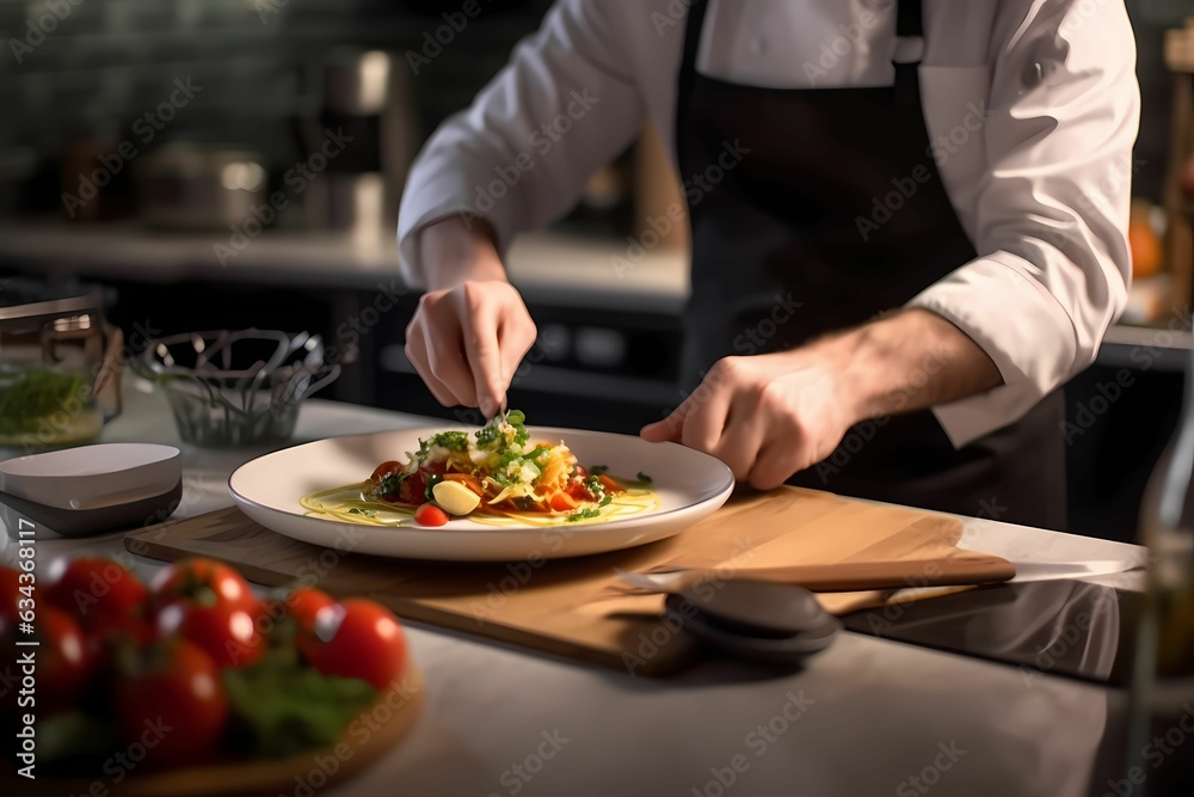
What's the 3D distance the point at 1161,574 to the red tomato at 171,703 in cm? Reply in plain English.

It comes to 43.4 cm.

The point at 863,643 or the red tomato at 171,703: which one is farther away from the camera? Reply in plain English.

Farther: the point at 863,643

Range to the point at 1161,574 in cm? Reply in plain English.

About 81.9 cm from the camera.

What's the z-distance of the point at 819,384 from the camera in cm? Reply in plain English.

The point at 819,384 sits about 122.7 cm away.

